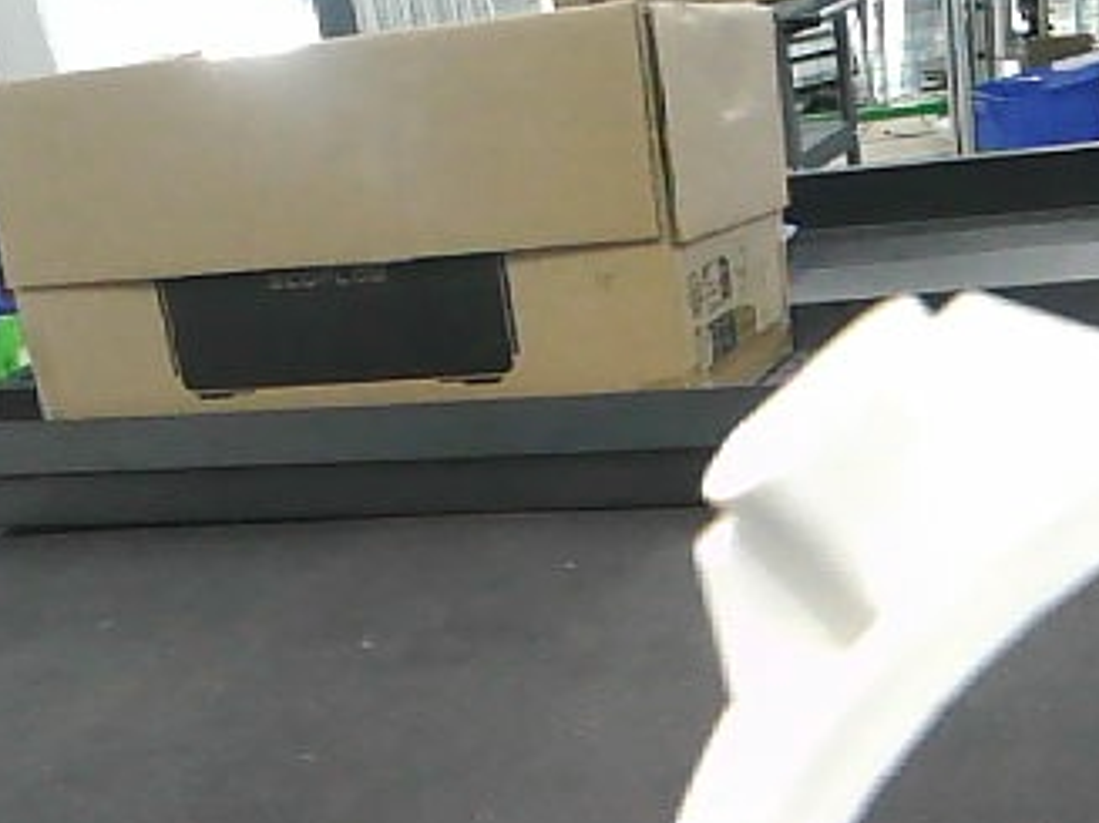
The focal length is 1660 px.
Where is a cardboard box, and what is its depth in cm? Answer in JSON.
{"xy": [532, 203], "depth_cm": 98.6}
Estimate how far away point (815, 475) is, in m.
0.097
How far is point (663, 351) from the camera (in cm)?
100.2
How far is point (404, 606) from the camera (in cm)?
96.3
